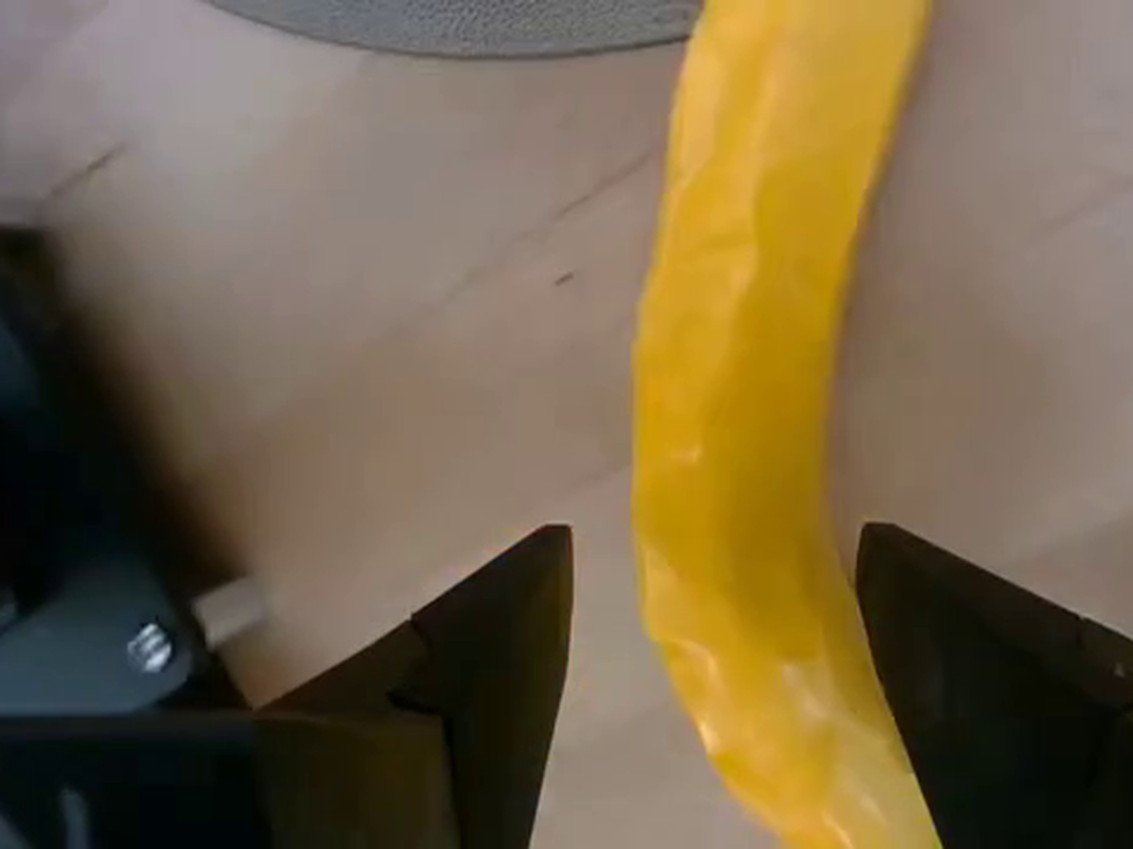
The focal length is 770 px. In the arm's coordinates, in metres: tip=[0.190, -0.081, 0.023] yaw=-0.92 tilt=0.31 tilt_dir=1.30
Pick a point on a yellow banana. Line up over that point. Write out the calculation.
Yellow banana: at (761, 425)
Spot straight below the gripper: (722, 528)
Error right in the picture ≈ 0.006 m
Error up in the picture ≈ 0.018 m
Picture right, in the arm's axes = (cos(yaw), sin(yaw)) = (cos(-0.92), sin(-0.92)) = (0.606, -0.796)
Picture up, in the arm's axes = (-sin(yaw), cos(yaw)) = (0.796, 0.606)
Move = error right * picture right + error up * picture up = 0.006 * (0.606, -0.796) + 0.018 * (0.796, 0.606) = (0.018, 0.006) m
New position = tip + move = (0.190, -0.081) + (0.018, 0.006) = (0.208, -0.075) m
Length of the move = sqrt(0.018^2 + 0.006^2) = 0.019 m
Lined up before moving (within 0.02 m)? 0.019 < 0.02, so yes
